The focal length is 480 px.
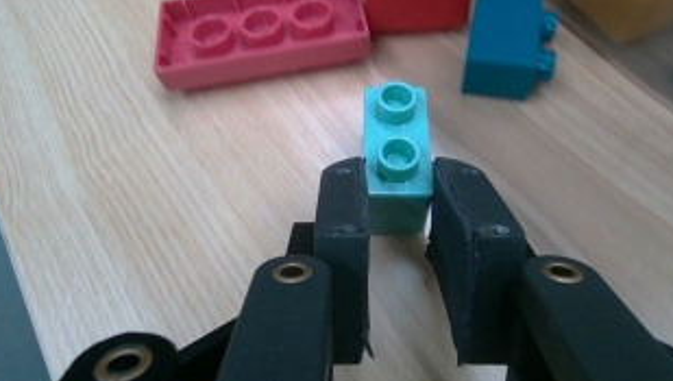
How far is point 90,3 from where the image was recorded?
0.586 ft

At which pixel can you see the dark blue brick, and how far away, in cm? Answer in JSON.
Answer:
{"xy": [504, 40], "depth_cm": 12.6}

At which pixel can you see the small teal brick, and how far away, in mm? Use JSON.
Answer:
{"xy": [397, 157], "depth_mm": 98}

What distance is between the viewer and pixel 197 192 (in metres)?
0.13

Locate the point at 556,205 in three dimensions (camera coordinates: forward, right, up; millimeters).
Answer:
(118, 56, -4)

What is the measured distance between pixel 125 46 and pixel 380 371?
136 mm

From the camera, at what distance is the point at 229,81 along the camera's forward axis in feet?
0.49

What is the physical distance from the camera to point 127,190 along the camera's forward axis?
0.449 ft

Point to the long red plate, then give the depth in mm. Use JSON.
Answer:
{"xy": [264, 27], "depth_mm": 151}

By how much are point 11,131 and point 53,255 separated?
0.165 ft

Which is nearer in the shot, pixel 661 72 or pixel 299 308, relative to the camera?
pixel 299 308

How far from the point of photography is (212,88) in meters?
0.15

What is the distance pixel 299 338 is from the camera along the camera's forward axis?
0.190ft

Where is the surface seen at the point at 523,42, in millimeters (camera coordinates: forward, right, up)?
(125, 51, 40)

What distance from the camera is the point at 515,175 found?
0.405 feet

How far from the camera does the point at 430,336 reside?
0.11m

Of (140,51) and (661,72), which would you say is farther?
(140,51)

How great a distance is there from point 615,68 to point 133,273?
5.77 inches

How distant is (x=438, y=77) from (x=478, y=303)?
86 millimetres

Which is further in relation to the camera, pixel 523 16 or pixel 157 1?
pixel 157 1
